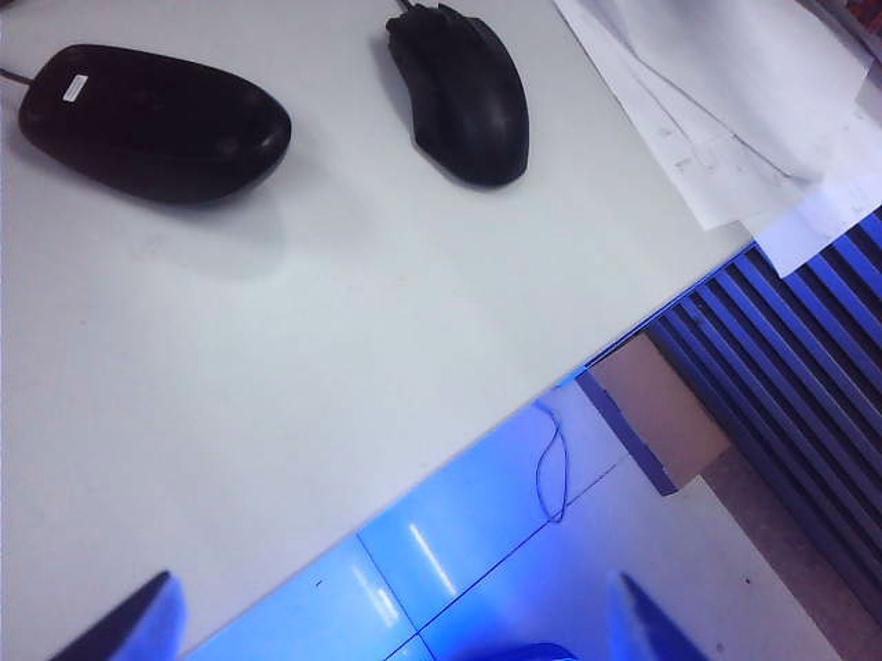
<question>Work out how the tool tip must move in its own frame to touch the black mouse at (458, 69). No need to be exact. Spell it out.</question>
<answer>right by zero inches / up by two inches / forward by eleven inches</answer>
